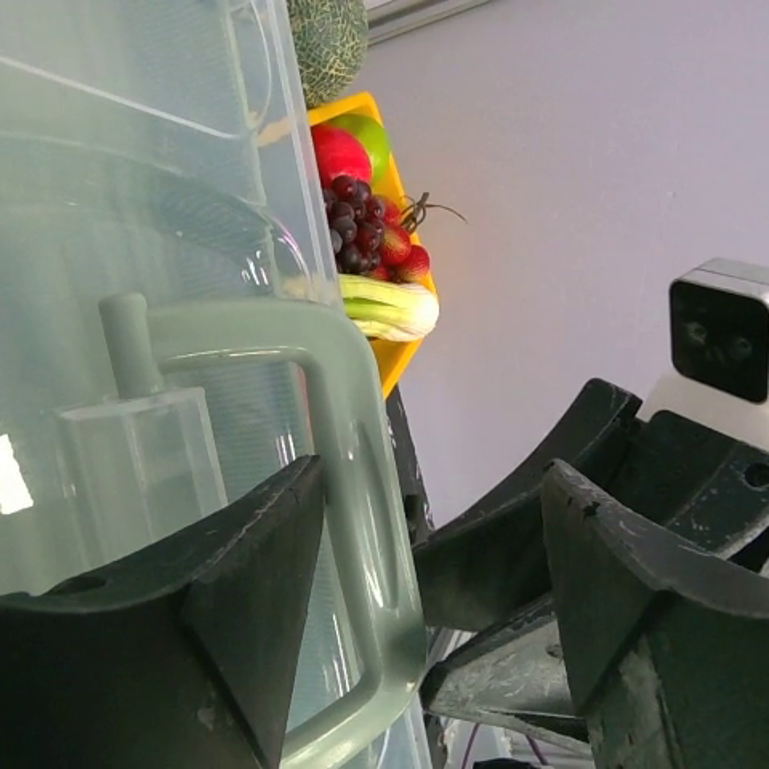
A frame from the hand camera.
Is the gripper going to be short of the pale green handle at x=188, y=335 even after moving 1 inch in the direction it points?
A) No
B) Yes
A
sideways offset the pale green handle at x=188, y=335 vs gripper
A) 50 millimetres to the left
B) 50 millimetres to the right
A
